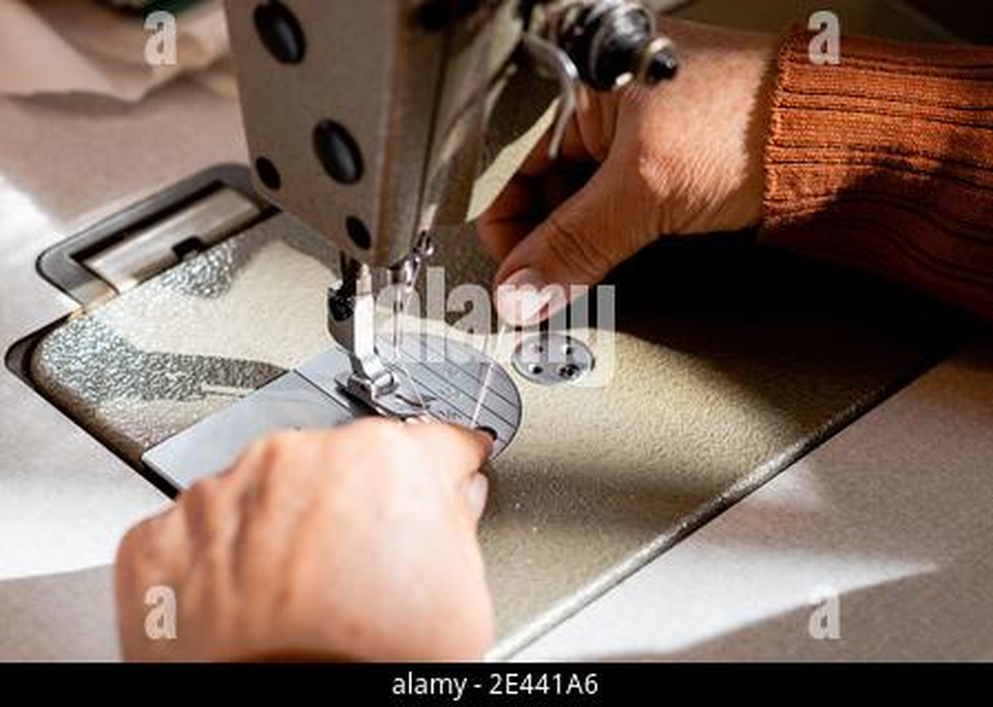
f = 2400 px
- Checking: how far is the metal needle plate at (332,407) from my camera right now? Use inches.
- 23.9 inches
